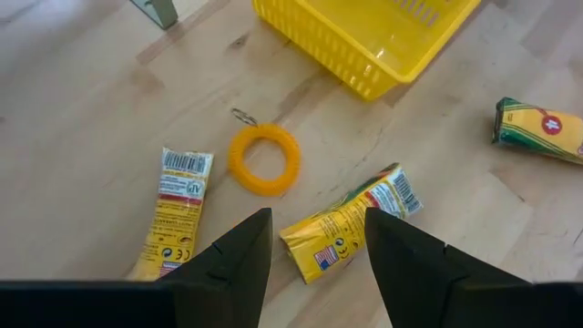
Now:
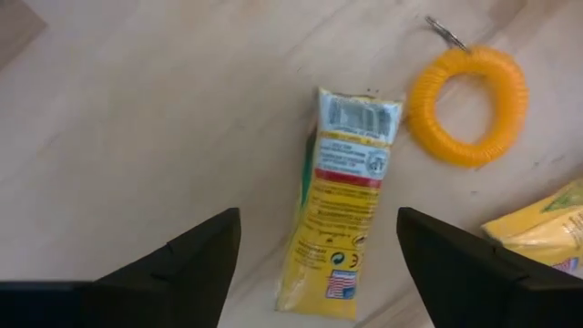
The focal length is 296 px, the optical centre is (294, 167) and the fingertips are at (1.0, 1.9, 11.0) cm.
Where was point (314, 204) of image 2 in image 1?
[153, 216]
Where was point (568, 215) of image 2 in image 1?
[322, 218]
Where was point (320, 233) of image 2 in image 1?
[154, 234]
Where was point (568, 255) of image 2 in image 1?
[325, 243]
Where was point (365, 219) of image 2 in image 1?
[186, 224]
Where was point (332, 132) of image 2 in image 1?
[165, 170]
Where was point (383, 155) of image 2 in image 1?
[199, 183]
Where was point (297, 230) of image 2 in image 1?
[145, 238]
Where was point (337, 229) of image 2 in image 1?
[166, 231]
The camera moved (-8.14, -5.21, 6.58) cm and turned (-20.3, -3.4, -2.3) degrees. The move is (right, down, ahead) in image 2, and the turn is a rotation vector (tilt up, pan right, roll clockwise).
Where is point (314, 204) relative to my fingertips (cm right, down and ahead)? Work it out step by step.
Same point in image 1: (153, 216)
Lens distortion: small
Corrected for the turn = (153, 216) rotated by (20.3, 3.4, 2.3) degrees = (173, 105)
Shift in x = 173 − 314 = -141 px
Pixels from centre = 173 − 294 = -121 px
Depth = (focal length × move right − pixels from centre × move ahead) / shift = (296 × (-8.14) − (-121) × 6.58) / (-141) = (-2409.44 − (-796.18)) / (-141) = -1613.26 / (-141) = 11.4 cm
Right of the camera = (x − centre x) × depth / focal length = (314 − 294) × 11.4 / 296 = 0.8 cm
Down from the camera = (y − centre y) × depth / focal length = (204 − 167) × 11.4 / 296 = 1.4 cm
Offset = (right, down, depth) − fingertips = (0.8, 1.4, 11.4) − (1.0, 1.9, 11.0) = (-0.2, -0.5, 0.4) cm
Between the fingers? maybe
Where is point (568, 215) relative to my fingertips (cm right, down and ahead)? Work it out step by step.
Same point in image 1: (322, 218)
Lens distortion: small
Corrected for the turn = (322, 218) rotated by (20.3, 3.4, 2.3) degrees = (340, 113)
Shift in x = 340 − 568 = -228 px
Pixels from centre = 340 − 294 = 46 px
Depth = (focal length × move right − pixels from centre × move ahead) / shift = (296 × (-8.14) − 46 × 6.58) / (-228) = (-2409.44 − 302.68) / (-228) = -2712.12 / (-228) = 11.9 cm
Right of the camera ≈ 11.2 cm
Down from the camera ≈ 2.0 cm
Offset = (right, down, depth) − fingertips = (11.2, 2.0, 11.9) − (1.0, 1.9, 11.0) = (10.2, 0.1, 0.9) cm
Between the fingers? no
